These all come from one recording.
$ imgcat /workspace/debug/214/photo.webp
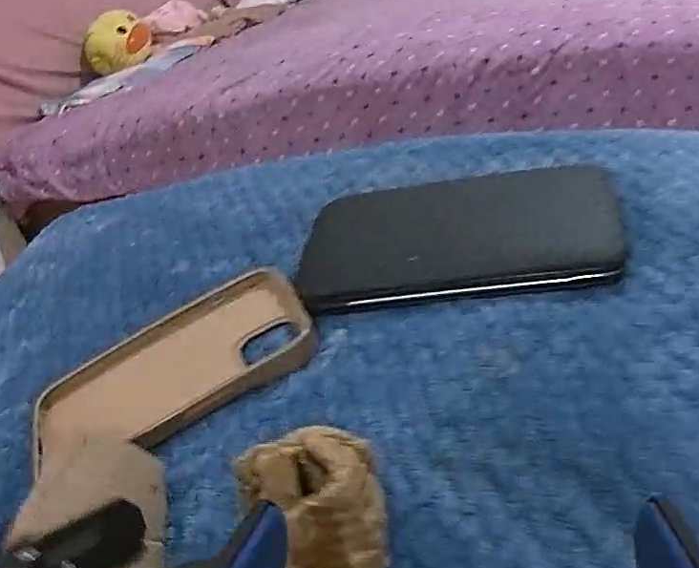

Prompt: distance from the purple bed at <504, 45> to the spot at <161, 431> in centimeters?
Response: approx 77.0 cm

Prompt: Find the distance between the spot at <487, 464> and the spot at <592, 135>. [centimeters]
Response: Somewhere around 22.5 cm.

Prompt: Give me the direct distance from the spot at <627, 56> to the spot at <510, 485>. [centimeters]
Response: Around 74.6 cm.

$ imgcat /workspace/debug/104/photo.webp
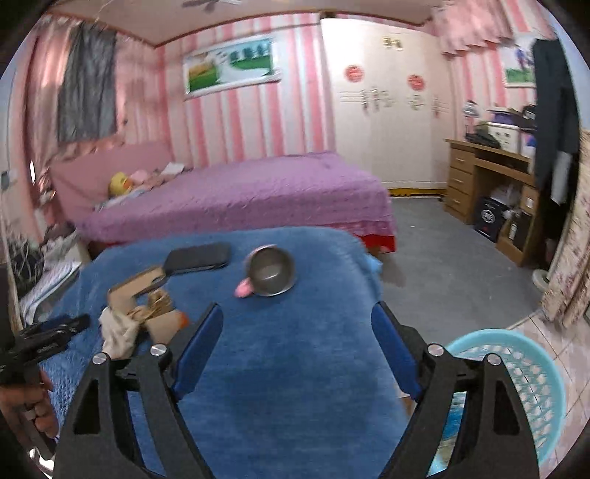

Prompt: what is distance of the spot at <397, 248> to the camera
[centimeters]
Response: Estimated at 138.2 cm.

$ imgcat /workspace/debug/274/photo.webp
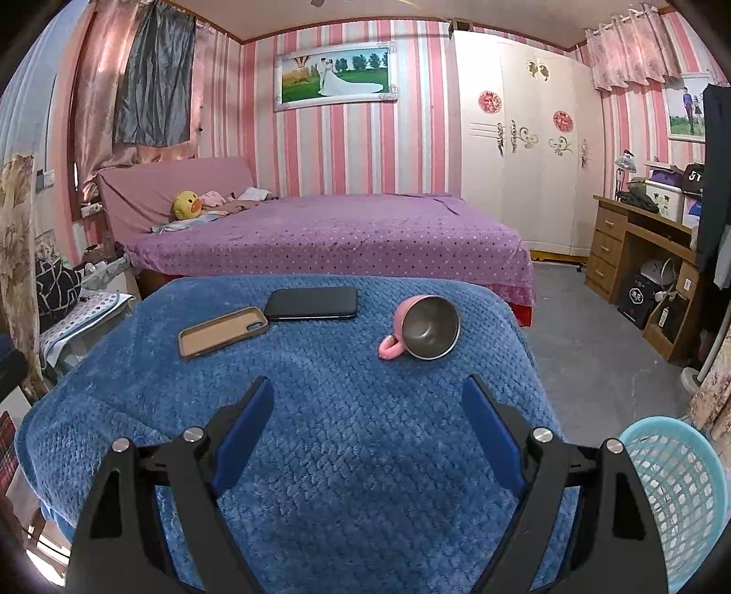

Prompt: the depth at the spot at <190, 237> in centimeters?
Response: It's roughly 121.1 cm from the lens.

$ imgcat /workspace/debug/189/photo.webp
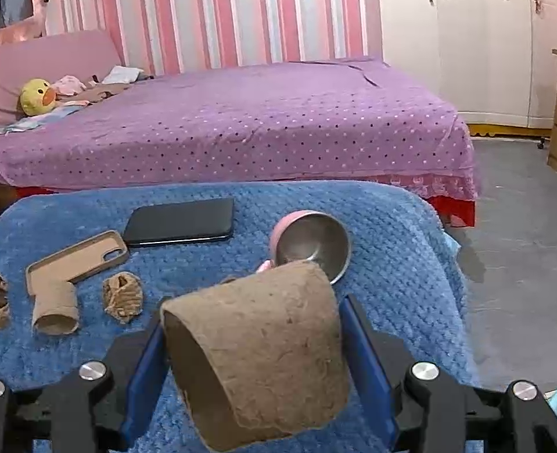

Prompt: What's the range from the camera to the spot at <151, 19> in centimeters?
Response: The depth is 253.7 cm.

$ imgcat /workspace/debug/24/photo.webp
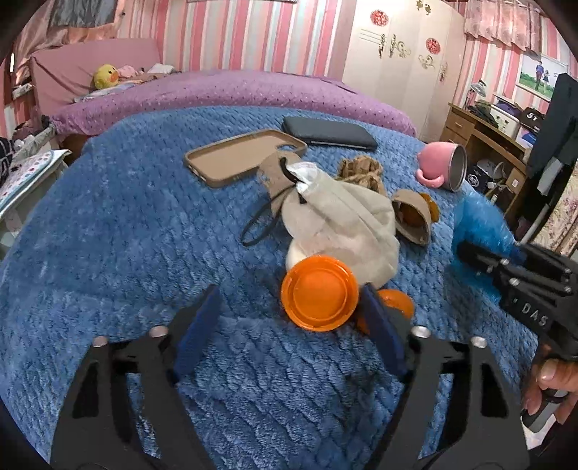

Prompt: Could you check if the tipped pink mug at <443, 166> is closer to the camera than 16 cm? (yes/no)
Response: No.

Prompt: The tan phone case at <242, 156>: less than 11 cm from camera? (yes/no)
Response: No.

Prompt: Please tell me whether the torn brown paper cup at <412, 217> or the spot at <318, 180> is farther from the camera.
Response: The torn brown paper cup at <412, 217>.

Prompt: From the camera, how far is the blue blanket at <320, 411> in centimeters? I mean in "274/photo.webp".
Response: About 27.0 cm from the camera.

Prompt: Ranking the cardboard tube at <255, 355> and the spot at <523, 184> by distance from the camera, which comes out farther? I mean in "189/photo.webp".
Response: The spot at <523, 184>.

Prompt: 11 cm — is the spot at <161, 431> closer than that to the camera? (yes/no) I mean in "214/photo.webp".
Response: No.

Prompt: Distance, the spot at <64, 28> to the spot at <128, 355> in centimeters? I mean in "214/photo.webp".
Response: Best guess: 185.3 cm.

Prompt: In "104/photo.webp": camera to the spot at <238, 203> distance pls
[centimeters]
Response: That's 104.0 cm.

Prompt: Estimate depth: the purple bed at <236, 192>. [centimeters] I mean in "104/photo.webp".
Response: It's 110.3 cm away.

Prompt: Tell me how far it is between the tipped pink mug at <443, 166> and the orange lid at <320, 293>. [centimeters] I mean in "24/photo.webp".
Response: 28.3 cm

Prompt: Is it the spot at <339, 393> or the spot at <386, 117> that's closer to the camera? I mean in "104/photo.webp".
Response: Pretty sure it's the spot at <339, 393>.

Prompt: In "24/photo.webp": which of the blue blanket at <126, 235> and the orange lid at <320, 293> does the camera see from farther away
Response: The blue blanket is the farther one.

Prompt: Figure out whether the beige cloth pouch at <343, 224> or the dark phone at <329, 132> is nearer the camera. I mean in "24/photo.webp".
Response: That's the beige cloth pouch.

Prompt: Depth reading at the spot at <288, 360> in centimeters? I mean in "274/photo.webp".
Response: Roughly 34.8 cm.

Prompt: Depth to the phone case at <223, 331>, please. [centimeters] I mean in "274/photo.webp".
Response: Close to 39.9 cm.

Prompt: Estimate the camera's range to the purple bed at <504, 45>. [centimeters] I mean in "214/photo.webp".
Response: Estimated at 80.6 cm.

